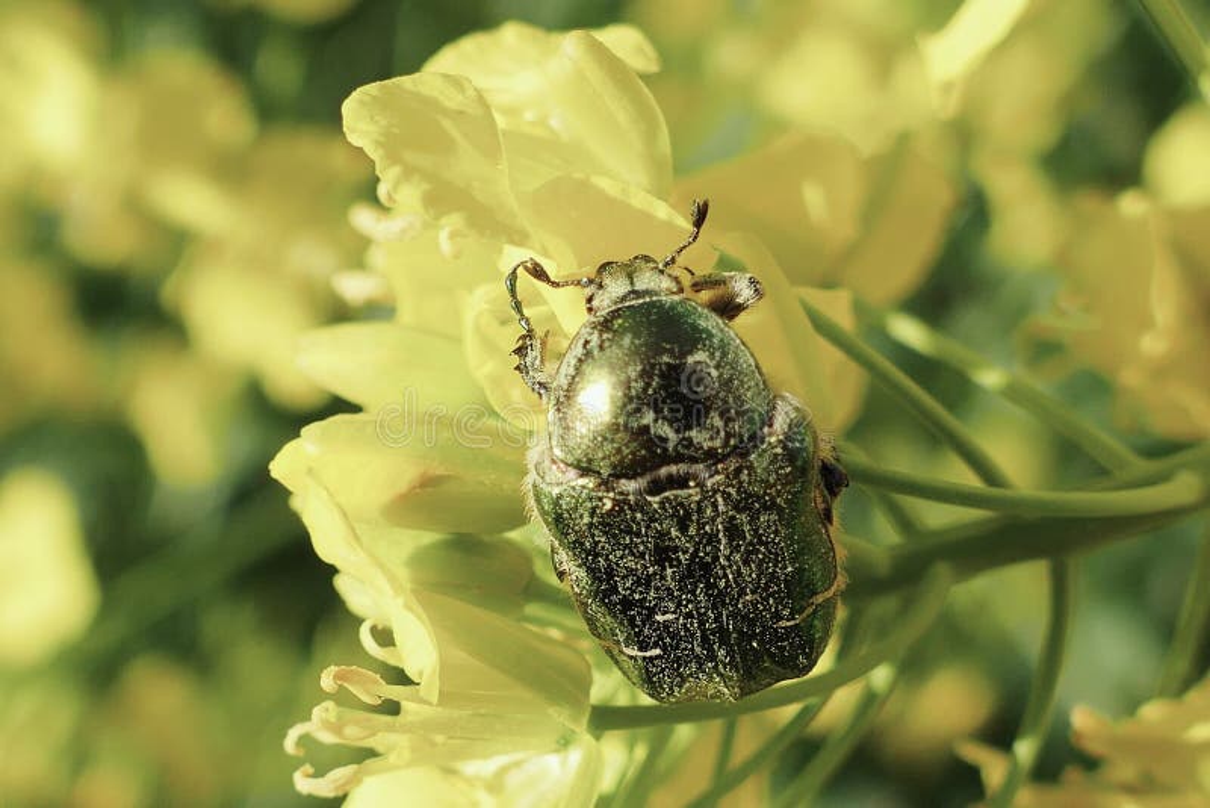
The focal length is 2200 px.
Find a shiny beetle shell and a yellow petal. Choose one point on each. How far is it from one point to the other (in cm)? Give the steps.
Shiny beetle shell: at (684, 484), depth ≈ 8.2 cm
Yellow petal: at (566, 102), depth ≈ 8.6 cm
Difference in the image plane ≈ 1.5 cm
Depth difference = 8.6 - 8.2 = 0.4 cm
Total distance = sqrt(difference in the image plane^2 + depth difference^2) = sqrt(1.5^2 + 0.4^2) = 1.6 cm
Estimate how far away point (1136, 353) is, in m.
0.101
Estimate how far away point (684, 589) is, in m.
0.081
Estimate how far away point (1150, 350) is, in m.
0.098
